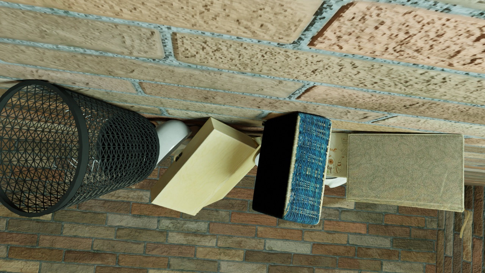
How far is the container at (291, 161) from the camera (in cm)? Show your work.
Edge pixels: (301, 112), (285, 220)
True size ≈ 20.2 cm
Size in the image = √((301 - 285)² + (220 - 112)²) = 109 px
Focal length ≈ 350 px
Distance from the camera = focal length · true size / size in the image = 350 · 20.2 / 109 = 64.9 cm
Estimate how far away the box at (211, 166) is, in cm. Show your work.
Edge pixels: (238, 130), (170, 209)
True size ≈ 25.4 cm
Size in the image = √((238 - 170)² + (209 - 130)²) = 104 px
Distance from the camera = focal length · true size / size in the image = 350 · 25.4 / 104 = 85.5 cm
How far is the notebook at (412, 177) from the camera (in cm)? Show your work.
Edge pixels: (347, 172), (463, 172)
True size ≈ 23.1 cm
Size in the image = 463 - 347 = 116 px
Distance from the camera = focal length · true size / size in the image = 350 · 23.1 / 116 = 69.7 cm
